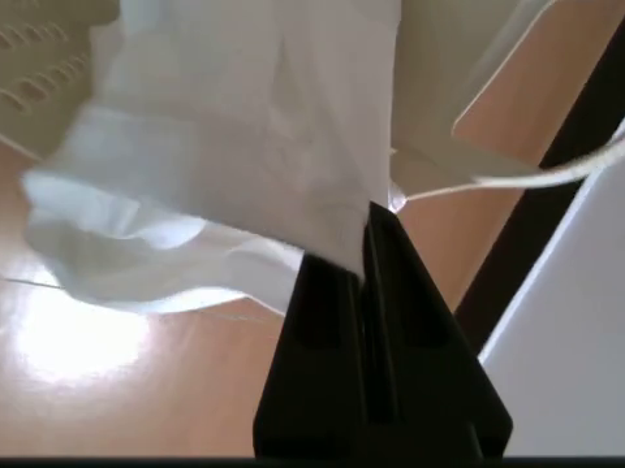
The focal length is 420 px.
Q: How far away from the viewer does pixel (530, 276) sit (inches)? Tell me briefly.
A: The camera's distance to pixel (530, 276) comes out to 28.1 inches.
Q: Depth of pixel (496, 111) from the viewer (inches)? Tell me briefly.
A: The camera sees pixel (496, 111) at a depth of 24.8 inches.
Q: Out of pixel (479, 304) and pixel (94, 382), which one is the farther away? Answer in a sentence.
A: Looking at pixel (479, 304) and pixel (94, 382), the one further back is pixel (479, 304).
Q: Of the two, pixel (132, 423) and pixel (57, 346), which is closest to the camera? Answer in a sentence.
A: From the camera's viewpoint, the closer of pixel (132, 423) and pixel (57, 346) is pixel (57, 346).
